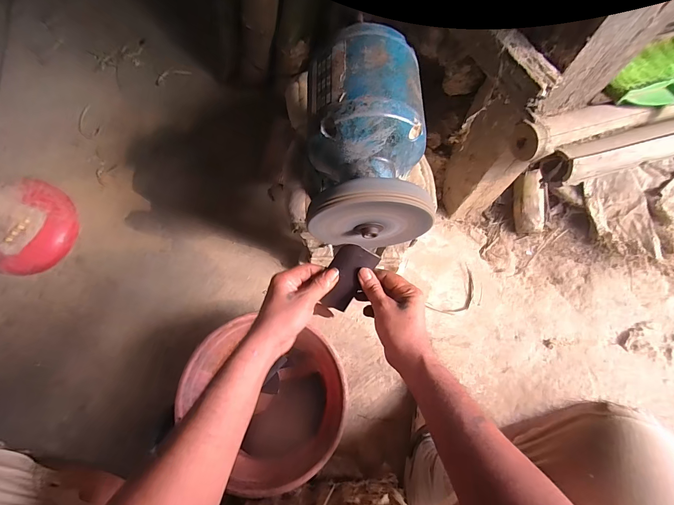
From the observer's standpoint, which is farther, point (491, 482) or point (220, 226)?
point (220, 226)

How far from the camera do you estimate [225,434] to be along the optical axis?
1.081 feet

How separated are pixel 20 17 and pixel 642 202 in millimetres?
1763

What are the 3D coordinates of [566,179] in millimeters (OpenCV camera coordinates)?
(348, -110, 497)

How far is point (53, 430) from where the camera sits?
69.3 centimetres

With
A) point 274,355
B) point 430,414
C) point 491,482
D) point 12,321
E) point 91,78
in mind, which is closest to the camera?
point 491,482

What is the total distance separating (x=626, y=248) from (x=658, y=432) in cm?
74.3

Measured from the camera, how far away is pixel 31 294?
0.773m

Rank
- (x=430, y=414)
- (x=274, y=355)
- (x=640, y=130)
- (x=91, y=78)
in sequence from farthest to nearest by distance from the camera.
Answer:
(x=91, y=78) > (x=640, y=130) > (x=274, y=355) > (x=430, y=414)

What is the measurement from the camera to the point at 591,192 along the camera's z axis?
2.741 ft

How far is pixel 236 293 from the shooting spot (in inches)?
30.79

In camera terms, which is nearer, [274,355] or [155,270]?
[274,355]

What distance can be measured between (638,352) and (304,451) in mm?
829

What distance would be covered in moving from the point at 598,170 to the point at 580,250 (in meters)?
0.470

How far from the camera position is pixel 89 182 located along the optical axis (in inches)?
33.02

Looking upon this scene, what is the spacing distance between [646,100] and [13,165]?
1315mm

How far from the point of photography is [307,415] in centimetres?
70.9

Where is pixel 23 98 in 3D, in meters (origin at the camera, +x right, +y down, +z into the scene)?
(-0.812, -0.400, 0.851)

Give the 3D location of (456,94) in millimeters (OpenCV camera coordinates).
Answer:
(239, -316, 656)

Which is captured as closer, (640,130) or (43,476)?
(43,476)

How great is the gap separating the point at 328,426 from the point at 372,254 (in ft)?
1.381

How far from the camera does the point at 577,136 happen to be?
0.501m

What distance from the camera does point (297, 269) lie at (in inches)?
16.58
